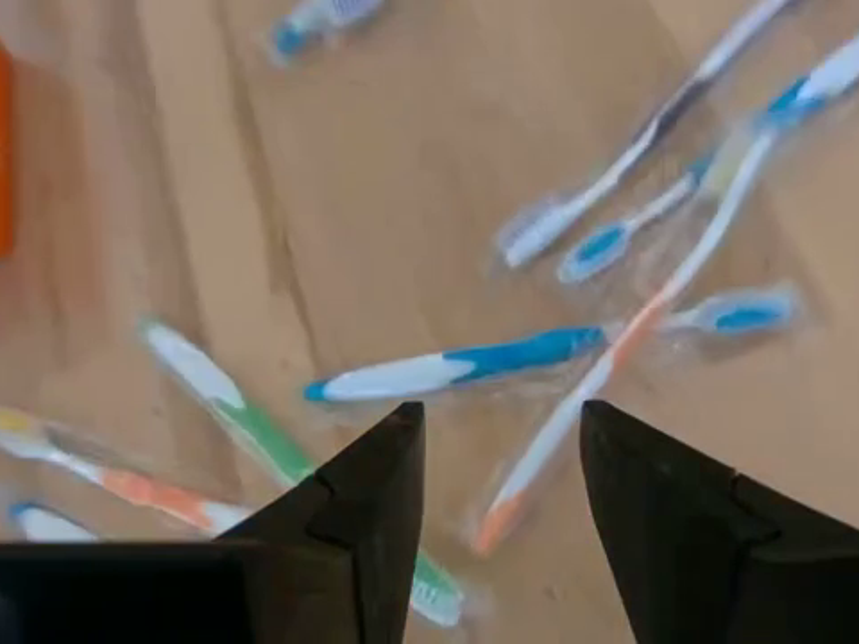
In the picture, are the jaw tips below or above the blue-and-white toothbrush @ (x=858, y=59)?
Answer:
The jaw tips appear below the blue-and-white toothbrush @ (x=858, y=59) in the picture.
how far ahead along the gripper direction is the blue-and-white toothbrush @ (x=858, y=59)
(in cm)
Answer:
14.3 centimetres forward.
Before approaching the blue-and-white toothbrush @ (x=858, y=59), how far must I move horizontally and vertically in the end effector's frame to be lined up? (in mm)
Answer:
Go 146 millimetres to the right and 74 millimetres up.
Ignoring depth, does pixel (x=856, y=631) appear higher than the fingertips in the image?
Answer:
No.
